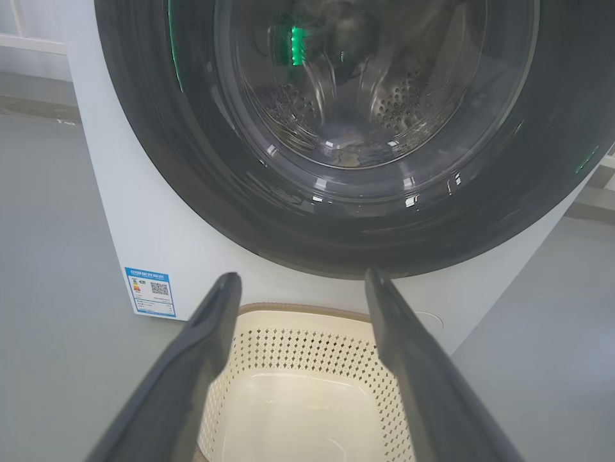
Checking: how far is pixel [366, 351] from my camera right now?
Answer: 19.4 inches.
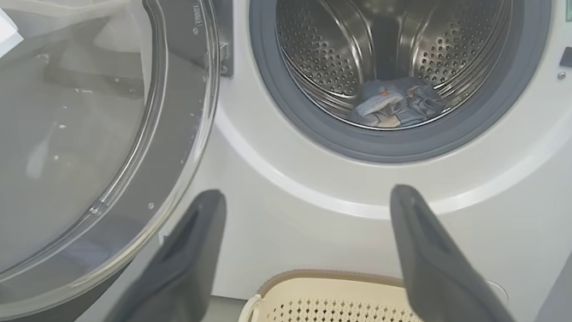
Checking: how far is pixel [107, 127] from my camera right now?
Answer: 13.8 inches.
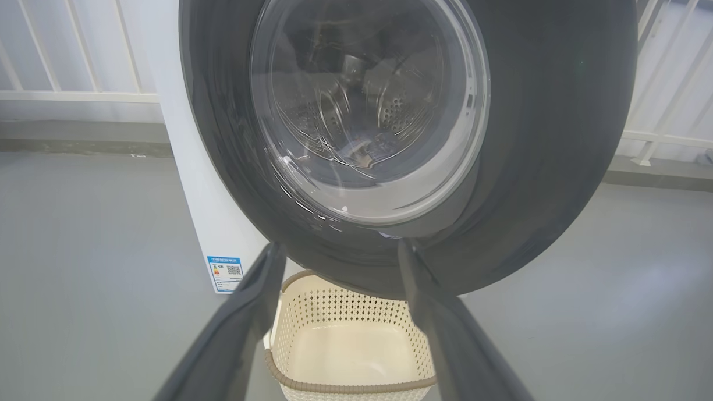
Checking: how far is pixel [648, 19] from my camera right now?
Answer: 43.9 inches.
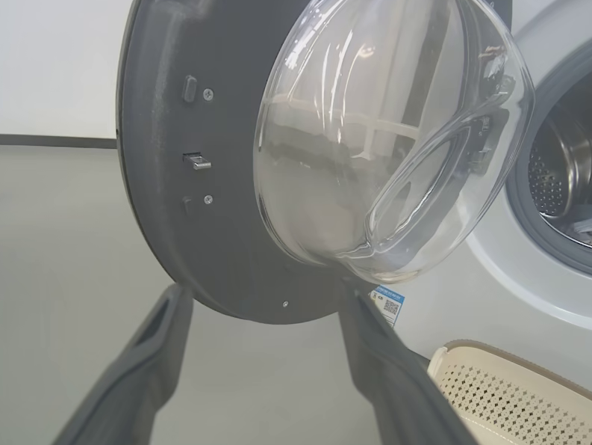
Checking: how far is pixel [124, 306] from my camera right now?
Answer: 29.3 inches.
